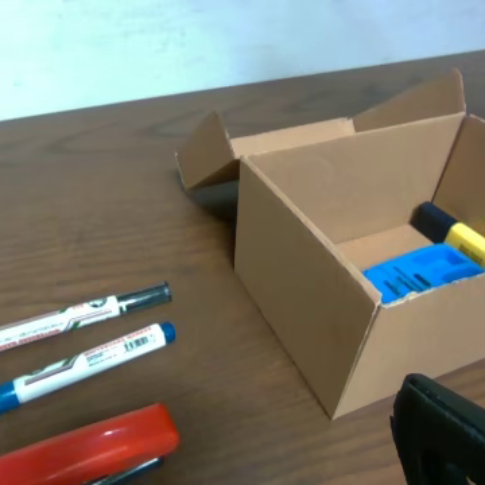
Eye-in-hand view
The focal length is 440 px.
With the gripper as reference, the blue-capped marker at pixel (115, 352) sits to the left.
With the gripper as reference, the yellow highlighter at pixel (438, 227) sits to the right.
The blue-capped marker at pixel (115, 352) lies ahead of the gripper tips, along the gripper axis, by 14.3 centimeters.
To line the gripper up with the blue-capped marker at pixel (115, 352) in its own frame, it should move 4.5 centimeters to the left and 10.8 centimeters down.
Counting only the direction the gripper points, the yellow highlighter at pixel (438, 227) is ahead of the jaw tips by 25.2 centimeters.
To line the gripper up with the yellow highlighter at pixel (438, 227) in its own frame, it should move 20.2 centimeters to the right and 7.1 centimeters down.
